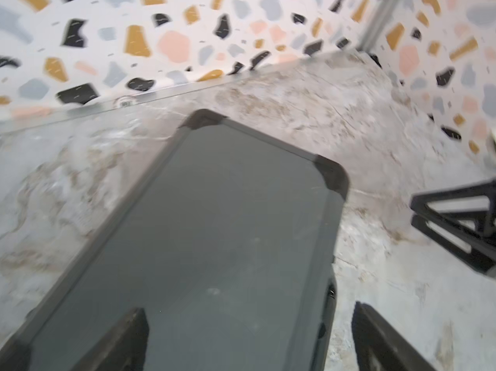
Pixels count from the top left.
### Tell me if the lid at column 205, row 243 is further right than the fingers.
no

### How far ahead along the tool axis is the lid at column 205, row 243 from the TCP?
Looks like 13.2 centimetres.

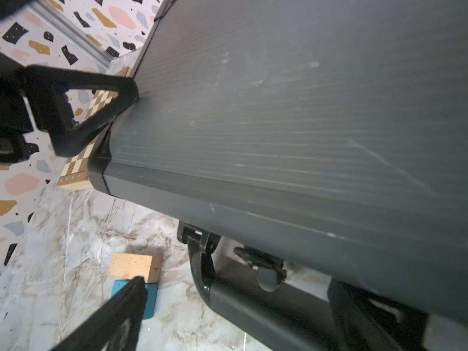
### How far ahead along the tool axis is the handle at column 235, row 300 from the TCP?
Looks like 3.1 centimetres.

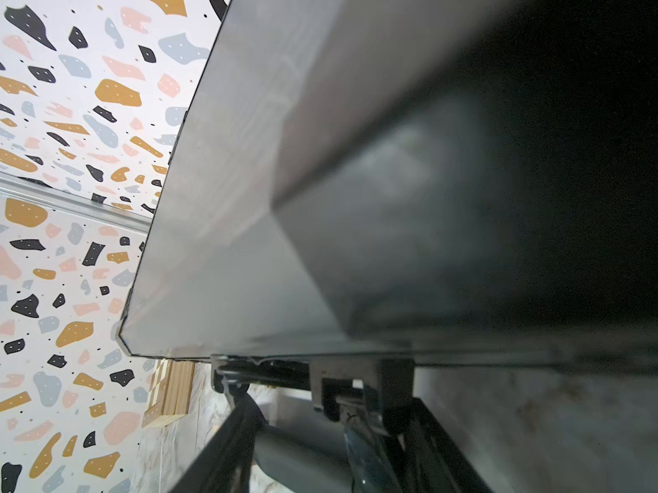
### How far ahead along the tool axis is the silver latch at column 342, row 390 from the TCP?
Looks like 0.6 centimetres.

